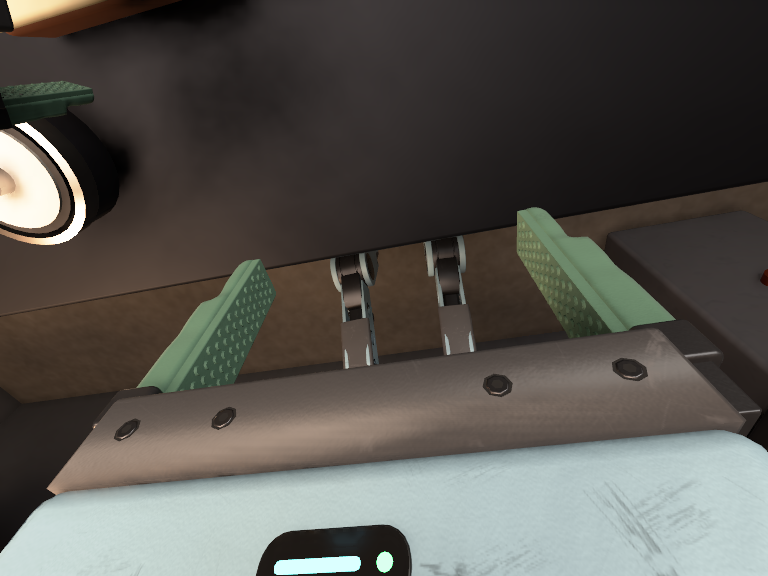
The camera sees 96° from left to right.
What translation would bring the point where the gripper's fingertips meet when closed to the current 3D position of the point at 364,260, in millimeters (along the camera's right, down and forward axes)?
(-46, -49, 642)

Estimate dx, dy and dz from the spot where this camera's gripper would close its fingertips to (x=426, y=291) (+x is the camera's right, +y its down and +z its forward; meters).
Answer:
(0.174, 0.029, 1.269)

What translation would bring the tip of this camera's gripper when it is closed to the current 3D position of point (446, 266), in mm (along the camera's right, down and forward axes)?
(138, -33, 613)

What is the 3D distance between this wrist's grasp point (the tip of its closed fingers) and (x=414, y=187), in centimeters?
23.7

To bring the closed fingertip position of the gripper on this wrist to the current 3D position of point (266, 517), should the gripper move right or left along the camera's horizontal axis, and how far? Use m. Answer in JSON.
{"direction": "left", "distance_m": 0.017}

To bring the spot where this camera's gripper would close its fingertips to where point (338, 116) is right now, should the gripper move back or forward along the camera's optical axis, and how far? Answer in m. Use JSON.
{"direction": "forward", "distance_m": 0.178}

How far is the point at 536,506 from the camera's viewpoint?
4.2 cm

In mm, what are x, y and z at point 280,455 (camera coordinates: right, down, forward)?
(-17, 27, 56)

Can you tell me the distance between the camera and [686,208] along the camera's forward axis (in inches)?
47.20

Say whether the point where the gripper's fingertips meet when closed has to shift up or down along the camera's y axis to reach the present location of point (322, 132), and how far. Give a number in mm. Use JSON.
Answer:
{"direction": "up", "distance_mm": 138}

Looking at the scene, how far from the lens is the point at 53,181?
312 mm

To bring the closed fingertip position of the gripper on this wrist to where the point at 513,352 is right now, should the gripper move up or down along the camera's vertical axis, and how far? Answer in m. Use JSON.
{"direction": "down", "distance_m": 0.026}

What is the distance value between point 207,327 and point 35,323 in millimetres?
2108

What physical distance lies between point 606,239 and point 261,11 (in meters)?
1.340

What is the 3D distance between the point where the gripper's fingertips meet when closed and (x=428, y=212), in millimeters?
246

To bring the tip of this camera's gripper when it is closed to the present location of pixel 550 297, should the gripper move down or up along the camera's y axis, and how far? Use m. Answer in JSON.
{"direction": "down", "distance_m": 0.018}

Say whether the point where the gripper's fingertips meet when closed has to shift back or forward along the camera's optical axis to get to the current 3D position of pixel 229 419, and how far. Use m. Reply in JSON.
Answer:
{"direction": "back", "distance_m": 0.088}

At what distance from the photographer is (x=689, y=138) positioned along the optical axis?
1.098ft

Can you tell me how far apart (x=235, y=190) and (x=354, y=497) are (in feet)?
1.266

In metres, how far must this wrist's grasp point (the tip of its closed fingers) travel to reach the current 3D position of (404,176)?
0.234
